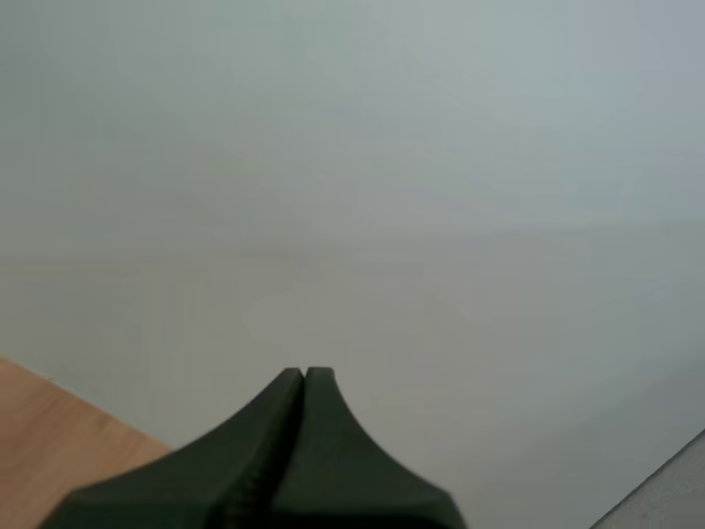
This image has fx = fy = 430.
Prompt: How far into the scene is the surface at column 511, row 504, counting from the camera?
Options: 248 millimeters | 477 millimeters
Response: 477 millimeters

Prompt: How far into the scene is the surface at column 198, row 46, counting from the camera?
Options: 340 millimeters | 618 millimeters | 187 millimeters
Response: 340 millimeters

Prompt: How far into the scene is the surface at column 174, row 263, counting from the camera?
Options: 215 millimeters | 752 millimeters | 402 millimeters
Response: 402 millimeters

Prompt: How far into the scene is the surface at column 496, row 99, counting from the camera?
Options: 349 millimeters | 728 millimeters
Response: 349 millimeters

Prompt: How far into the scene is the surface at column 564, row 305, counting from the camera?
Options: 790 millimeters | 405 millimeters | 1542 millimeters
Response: 405 millimeters

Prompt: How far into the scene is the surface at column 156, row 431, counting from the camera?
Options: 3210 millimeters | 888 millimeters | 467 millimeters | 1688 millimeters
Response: 467 millimeters

